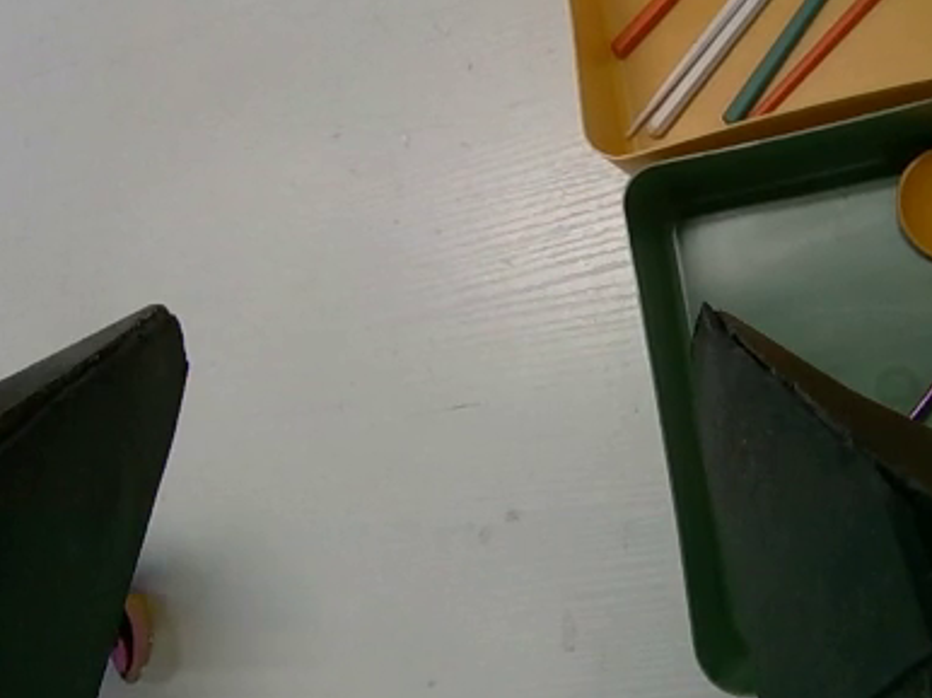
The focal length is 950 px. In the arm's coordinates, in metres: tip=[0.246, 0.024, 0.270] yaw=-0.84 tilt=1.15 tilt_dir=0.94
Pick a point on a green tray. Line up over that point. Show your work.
Green tray: at (778, 233)
Spot straight below the gripper: (723, 393)
Offset right in the image ≈ 0.026 m
Offset up in the image ≈ 0.064 m
Image right, in the arm's axes = (cos(yaw), sin(yaw)) = (cos(-0.84), sin(-0.84)) = (0.667, -0.745)
Image up, in the arm's axes = (-sin(yaw), cos(yaw)) = (0.745, 0.667)
Move = offset right * image right + offset up * image up = 0.026 * (0.667, -0.745) + 0.064 * (0.745, 0.667) = (0.065, 0.023) m
Goal = tip + move = (0.246, 0.024) + (0.065, 0.023) = (0.311, 0.047) m
Length of the move = sqrt(0.065^2 + 0.023^2) = 0.069 m
Lined up already (within 0.02 m)? 0.069 >= 0.02, so no
